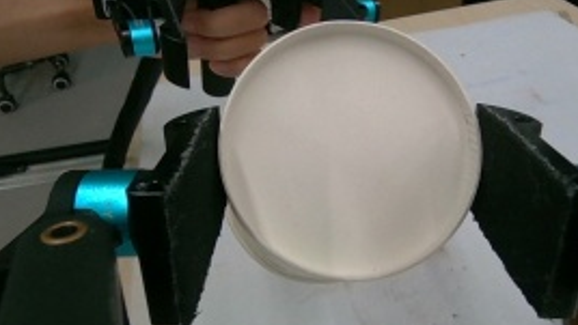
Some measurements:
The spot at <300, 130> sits 9.9 centimetres from the camera.
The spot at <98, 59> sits 206.1 centimetres from the camera.
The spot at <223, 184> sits 9.6 centimetres from the camera.
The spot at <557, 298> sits 7.8 centimetres from the camera.
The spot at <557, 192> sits 7.3 centimetres from the camera.
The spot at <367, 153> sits 9.9 centimetres from the camera.
